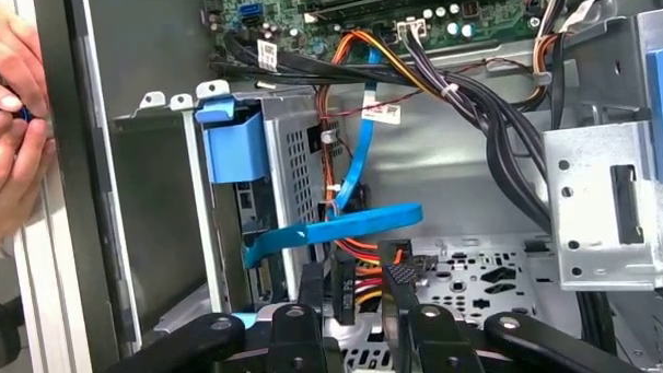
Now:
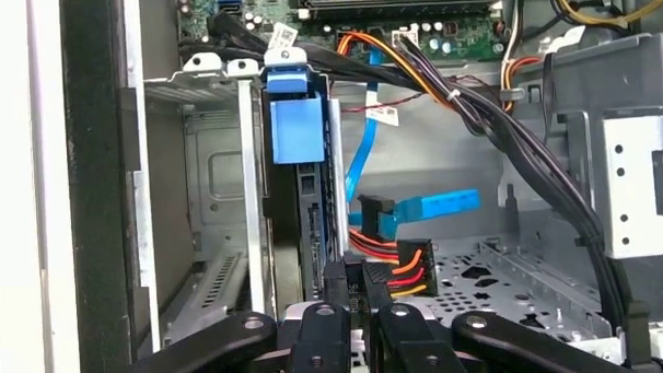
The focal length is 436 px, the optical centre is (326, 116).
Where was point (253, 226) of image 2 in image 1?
[205, 236]
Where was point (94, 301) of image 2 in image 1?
[89, 288]
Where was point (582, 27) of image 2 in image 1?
[593, 0]
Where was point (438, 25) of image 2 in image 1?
[454, 8]
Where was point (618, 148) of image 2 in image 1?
[563, 163]
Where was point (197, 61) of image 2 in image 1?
[149, 99]
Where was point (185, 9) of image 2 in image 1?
[214, 27]
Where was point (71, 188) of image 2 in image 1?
[66, 206]
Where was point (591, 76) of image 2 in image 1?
[594, 62]
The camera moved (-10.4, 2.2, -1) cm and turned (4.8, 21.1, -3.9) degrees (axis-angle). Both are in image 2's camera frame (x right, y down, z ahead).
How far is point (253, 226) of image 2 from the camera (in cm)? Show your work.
Same point in image 1: (205, 236)
Lens distortion: small
Corrected for the turn = (205, 236) rotated by (-4.8, -21.1, 3.9) degrees = (-18, 290)
Parallax in x = -18 − 253 = -271 px
Pixels from centre = -18 − 326 = -344 px
Depth = (focal length × move right − pixels from centre × move ahead) / parallax = (436 × (-10.4) − (-344) × (-1)) / (-271) = (-4534.4 − 344) / (-271) = -4878.4 / (-271) = 18.0 cm
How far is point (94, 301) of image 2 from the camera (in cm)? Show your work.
Same point in image 1: (89, 288)
Lens distortion: small
Corrected for the turn = (89, 288) rotated by (-4.8, -21.1, 3.9) degrees = (-228, 376)
Parallax in x = -228 − 94 = -322 px
Pixels from centre = -228 − 326 = -554 px
Depth = (focal length × move right − pixels from centre × move ahead) / parallax = (436 × (-10.4) − (-554) × (-1)) / (-322) = (-4534.4 − 554) / (-322) = -5088.4 / (-322) = 15.8 cm
